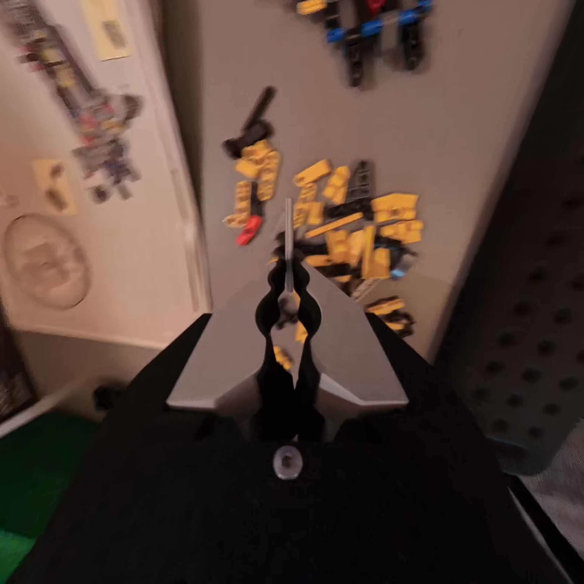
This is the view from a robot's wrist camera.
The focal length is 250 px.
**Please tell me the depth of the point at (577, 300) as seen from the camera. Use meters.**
Around 0.148m.

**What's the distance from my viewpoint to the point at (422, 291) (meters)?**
Somewhere near 0.181m.

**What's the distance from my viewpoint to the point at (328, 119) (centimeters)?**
Around 15.9cm.

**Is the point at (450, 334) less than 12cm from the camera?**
No

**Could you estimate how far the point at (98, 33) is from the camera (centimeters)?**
Approximately 14.1cm.

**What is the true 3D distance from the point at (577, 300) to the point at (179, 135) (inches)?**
Roughly 11.0in.

